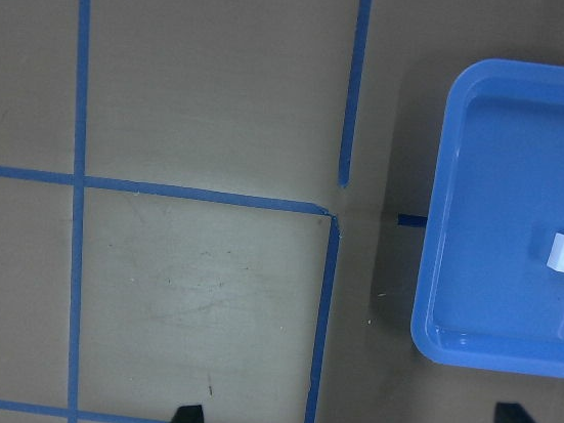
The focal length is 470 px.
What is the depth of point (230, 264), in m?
0.452
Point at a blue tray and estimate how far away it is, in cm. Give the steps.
Pixel: (538, 160)
Edges: (523, 371), (557, 66)
Size in pixels = sqrt((557 - 523)^2 + (371 - 66)^2) = 307 px
Real size ≈ 26.7 cm
Depth = focal length * real size / size in pixels = 470 * 26.7 / 307 = 40.9 cm
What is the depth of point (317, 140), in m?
0.429
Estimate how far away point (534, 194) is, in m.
0.431
